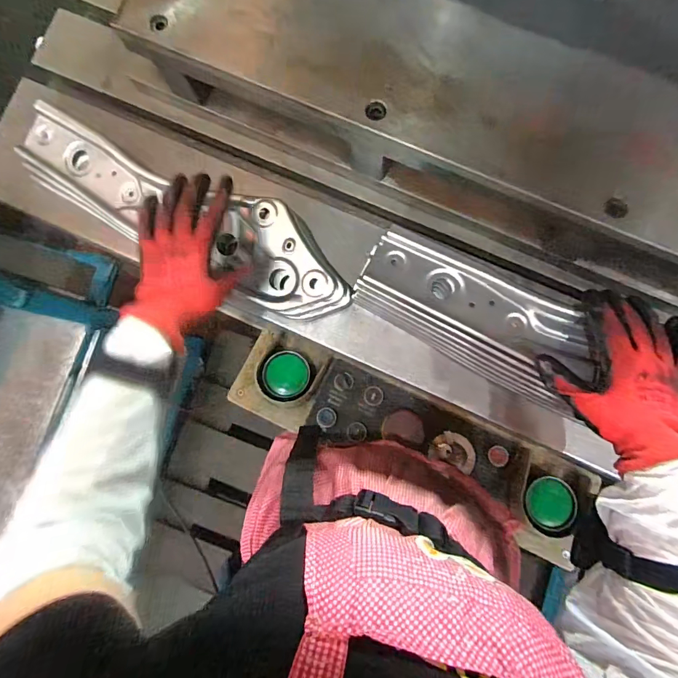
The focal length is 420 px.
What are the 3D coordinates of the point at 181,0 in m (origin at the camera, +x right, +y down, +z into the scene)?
(-0.162, -0.349, 0.435)

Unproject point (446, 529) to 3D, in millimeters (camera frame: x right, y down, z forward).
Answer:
(100, 178, 395)

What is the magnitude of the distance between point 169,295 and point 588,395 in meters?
0.391

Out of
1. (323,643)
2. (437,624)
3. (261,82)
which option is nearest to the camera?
(323,643)

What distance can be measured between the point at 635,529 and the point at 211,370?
128.7cm

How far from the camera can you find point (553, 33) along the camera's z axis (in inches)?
15.05

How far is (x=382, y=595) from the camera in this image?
9.61 inches

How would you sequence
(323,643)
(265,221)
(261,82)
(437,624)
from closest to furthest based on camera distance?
(323,643) → (437,624) → (261,82) → (265,221)

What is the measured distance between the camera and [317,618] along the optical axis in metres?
0.225

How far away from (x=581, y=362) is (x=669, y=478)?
0.123 m

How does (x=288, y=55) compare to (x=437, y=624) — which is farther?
(x=288, y=55)

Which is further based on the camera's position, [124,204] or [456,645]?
[124,204]

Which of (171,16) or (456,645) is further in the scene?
(171,16)

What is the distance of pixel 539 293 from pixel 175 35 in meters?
0.511

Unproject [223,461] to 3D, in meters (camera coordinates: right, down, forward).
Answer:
(-0.412, 0.436, 1.498)

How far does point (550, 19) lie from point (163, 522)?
5.079 ft

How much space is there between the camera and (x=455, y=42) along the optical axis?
407mm

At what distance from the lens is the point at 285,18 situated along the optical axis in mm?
426

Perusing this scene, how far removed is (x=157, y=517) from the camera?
4.484 feet

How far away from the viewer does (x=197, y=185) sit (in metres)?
0.446

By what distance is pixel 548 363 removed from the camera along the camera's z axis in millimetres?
402

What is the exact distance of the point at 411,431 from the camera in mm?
612

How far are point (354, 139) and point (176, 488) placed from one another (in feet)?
4.350
